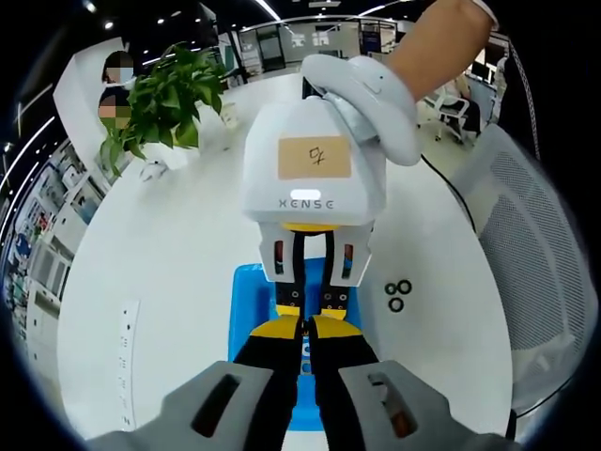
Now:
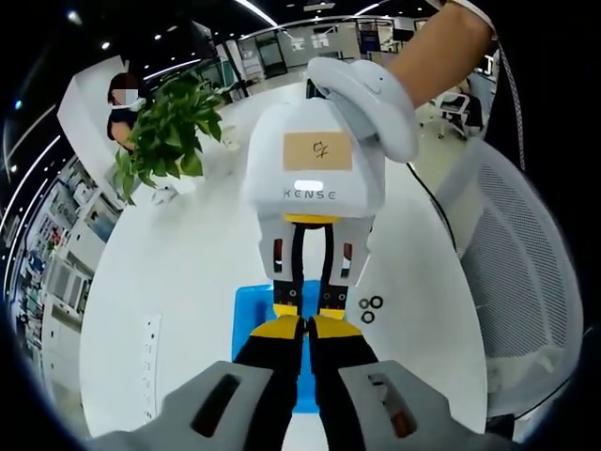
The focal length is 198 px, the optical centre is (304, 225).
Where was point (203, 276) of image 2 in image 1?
[191, 257]
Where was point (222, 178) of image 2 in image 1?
[218, 153]
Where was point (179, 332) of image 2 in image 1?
[160, 323]
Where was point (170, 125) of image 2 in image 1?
[169, 86]
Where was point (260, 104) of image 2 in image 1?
[258, 94]
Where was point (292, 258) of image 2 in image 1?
moved
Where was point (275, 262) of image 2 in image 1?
moved
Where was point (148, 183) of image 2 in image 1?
[138, 155]
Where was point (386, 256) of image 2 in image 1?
[407, 239]
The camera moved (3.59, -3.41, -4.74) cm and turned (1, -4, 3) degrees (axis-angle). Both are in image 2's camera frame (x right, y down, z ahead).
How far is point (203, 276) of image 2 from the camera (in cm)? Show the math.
Same point in image 1: (191, 257)
Lens distortion: too large to triangulate
Depth: about 34.5 cm
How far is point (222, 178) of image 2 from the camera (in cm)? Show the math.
Same point in image 1: (218, 153)
Lens distortion: too large to triangulate
Depth: about 54.9 cm
